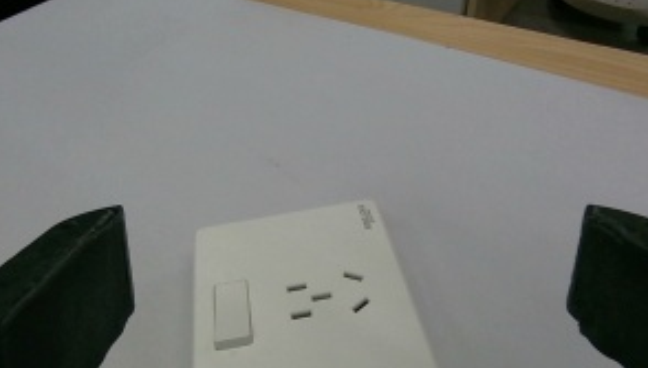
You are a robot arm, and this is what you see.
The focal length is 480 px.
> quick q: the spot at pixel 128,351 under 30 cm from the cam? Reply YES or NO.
YES.
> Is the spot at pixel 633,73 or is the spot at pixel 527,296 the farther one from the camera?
spot at pixel 633,73
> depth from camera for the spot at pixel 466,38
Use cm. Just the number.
41.1
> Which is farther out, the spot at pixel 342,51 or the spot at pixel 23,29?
spot at pixel 23,29
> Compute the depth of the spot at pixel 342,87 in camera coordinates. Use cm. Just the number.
34.0
